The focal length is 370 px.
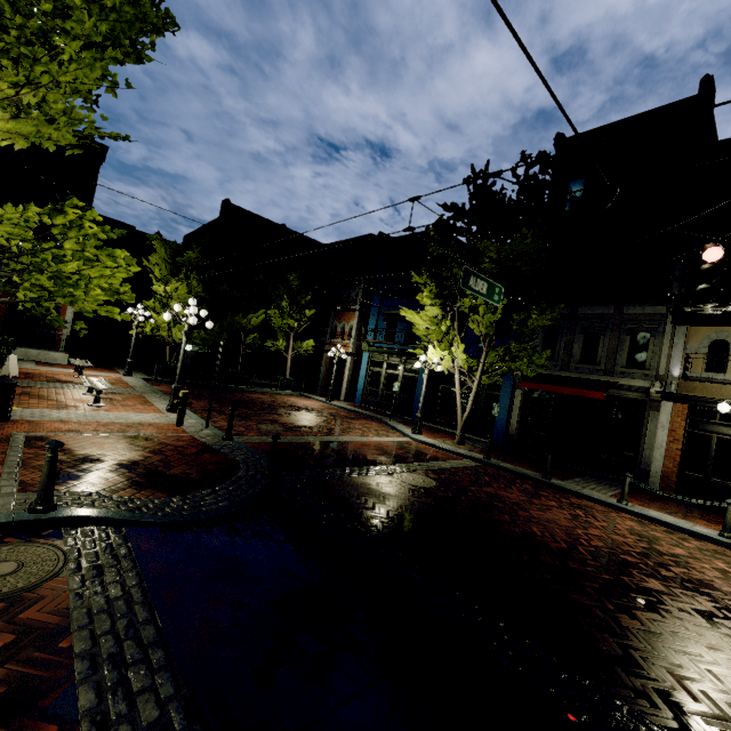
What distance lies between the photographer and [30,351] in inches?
720

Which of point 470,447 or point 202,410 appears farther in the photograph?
point 470,447

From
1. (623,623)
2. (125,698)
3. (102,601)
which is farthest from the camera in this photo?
(623,623)

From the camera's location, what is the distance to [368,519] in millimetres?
6312

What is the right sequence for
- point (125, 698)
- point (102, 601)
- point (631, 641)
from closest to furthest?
1. point (125, 698)
2. point (102, 601)
3. point (631, 641)

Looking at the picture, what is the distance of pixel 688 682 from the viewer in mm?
3666

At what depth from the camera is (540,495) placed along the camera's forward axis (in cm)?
986

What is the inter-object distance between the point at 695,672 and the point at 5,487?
855 cm

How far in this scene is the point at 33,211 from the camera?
4.13 m

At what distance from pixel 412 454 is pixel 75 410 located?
32.1 feet

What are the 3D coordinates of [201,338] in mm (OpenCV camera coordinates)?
(-9102, -1491, 20297)

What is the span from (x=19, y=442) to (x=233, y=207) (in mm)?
26649

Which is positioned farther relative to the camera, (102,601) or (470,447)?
(470,447)

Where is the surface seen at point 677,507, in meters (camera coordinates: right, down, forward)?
(9.10, 4.14, 10.65)

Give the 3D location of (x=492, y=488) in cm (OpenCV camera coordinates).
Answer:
(338, 326, 971)

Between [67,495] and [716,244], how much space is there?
9.68 metres

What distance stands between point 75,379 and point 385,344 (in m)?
15.8

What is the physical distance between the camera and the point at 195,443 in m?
8.66

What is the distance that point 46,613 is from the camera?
3146mm

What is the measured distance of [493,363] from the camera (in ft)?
48.4

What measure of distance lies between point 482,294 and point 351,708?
7391 mm

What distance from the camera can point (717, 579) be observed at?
6.30m

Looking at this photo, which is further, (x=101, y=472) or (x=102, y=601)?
(x=101, y=472)
